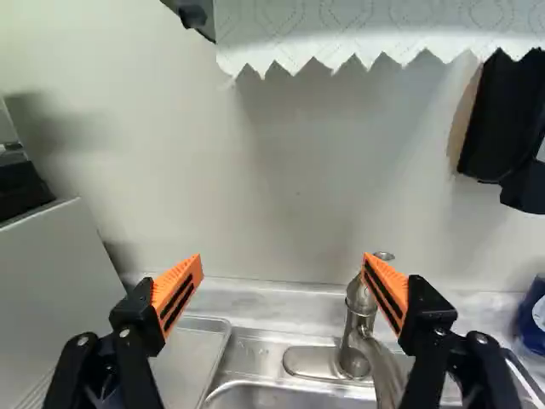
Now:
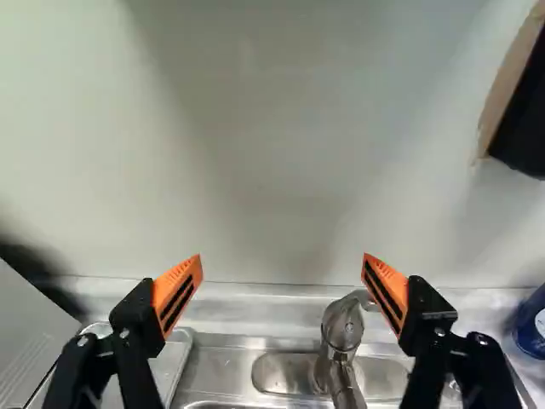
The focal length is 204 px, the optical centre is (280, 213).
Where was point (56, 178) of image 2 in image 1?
[156, 187]
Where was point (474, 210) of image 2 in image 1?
[458, 215]
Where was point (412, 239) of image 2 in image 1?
[414, 239]
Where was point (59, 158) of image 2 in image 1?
[164, 173]
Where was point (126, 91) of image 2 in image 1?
[224, 132]
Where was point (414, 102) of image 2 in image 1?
[401, 140]
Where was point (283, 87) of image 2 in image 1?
[320, 131]
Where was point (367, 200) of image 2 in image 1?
[376, 206]
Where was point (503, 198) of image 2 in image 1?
[479, 206]
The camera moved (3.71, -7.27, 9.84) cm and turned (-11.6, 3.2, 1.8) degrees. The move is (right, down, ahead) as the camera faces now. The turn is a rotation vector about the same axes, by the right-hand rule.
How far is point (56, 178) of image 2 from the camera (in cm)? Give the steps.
In image 1: (156, 187)
Lens distortion: too large to triangulate
Estimated depth ≈ 26.9 cm
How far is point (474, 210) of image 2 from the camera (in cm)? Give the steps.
In image 1: (458, 215)
Lens distortion: small
Corrected for the turn = (458, 215) rotated by (11.6, -3.2, -1.8) degrees = (442, 169)
Parallax in y = 169 - 210 = -41 px
Pixels from centre = 169 - 213 = -44 px
Depth = (focal length * move down - pixels from centre * move ahead) / parallax = (204 * (-7.27) - (-44) * 9.84) / (-41) = (-1483.08 - (-432.96)) / (-41) = -1050.12 / (-41) = 25.6 cm
